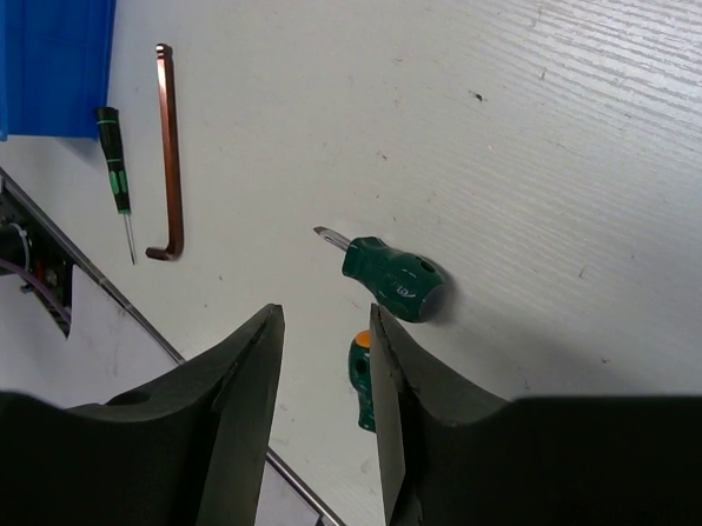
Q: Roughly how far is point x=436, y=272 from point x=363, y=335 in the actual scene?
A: 5.7 centimeters
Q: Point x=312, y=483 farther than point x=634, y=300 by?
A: 14.3 centimeters
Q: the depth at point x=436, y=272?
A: 24.0 centimeters
